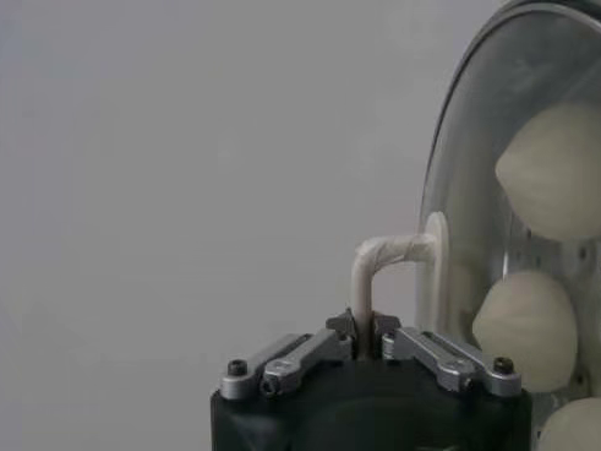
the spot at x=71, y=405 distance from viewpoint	508 mm
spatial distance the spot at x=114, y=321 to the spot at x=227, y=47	384 mm
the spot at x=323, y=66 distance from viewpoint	546 mm
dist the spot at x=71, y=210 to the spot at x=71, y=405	237 mm
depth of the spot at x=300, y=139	539 mm
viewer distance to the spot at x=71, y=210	535 mm
